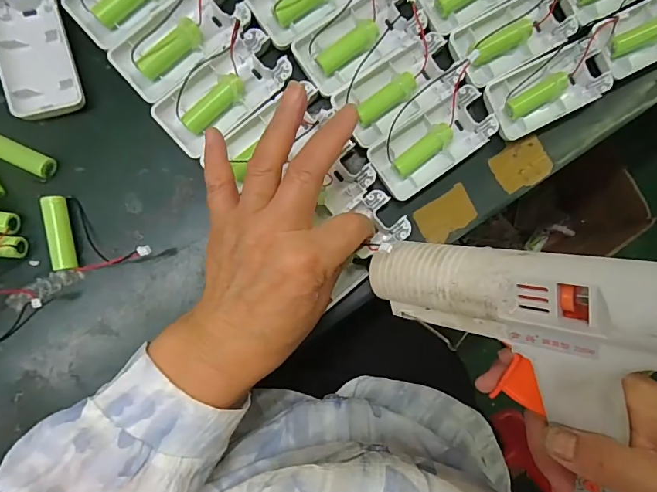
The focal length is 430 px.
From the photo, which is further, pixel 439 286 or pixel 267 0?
pixel 267 0

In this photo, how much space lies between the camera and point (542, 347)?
0.213 m

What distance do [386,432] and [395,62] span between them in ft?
0.925

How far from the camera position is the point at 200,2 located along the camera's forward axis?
0.317m

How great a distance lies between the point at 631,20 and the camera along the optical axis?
311mm

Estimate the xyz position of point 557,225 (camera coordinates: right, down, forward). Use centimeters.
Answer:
(53.1, -4.6, 95.2)

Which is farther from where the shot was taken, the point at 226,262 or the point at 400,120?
the point at 400,120

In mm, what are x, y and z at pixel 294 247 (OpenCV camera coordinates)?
(-17, 1, 239)

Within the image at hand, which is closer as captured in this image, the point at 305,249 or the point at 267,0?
the point at 305,249

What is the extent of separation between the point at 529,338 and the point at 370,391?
206 mm

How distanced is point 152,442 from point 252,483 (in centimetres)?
6.5

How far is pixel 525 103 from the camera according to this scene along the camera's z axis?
0.307 m

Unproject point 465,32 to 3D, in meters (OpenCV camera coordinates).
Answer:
(0.102, -0.157, 0.316)

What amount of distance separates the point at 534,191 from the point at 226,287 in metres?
0.933

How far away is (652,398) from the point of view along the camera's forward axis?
0.686 ft

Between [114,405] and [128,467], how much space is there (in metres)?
0.034

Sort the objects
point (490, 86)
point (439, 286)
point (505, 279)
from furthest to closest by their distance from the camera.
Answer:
point (490, 86) → point (439, 286) → point (505, 279)

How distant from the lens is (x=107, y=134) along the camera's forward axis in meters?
0.323

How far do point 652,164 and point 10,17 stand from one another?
1.248 metres

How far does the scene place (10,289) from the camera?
0.315m

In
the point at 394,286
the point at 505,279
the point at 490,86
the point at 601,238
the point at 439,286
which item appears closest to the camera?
the point at 505,279

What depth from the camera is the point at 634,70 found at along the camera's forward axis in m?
0.309

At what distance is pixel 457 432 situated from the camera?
0.361m
